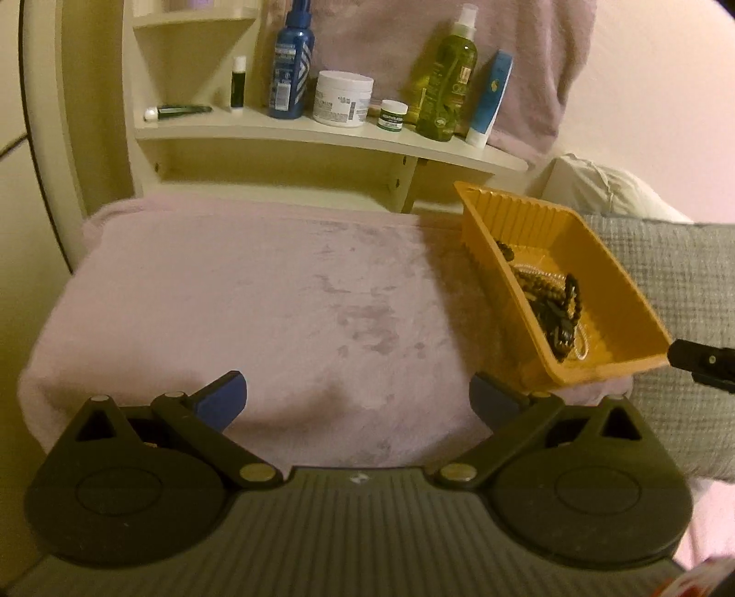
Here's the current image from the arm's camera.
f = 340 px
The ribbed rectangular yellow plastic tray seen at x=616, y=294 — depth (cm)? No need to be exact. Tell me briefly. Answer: The ribbed rectangular yellow plastic tray seen at x=616, y=294 sits 32 cm from the camera.
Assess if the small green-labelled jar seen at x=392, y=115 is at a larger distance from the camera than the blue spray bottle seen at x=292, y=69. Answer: yes
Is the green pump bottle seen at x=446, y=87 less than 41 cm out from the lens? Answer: yes
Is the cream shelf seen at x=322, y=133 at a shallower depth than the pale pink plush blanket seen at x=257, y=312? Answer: no
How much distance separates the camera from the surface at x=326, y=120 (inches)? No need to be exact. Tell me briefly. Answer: In camera coordinates, the surface at x=326, y=120 has a depth of 13 in.
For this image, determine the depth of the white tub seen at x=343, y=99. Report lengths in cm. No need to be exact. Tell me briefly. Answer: In camera coordinates, the white tub seen at x=343, y=99 has a depth of 32 cm.
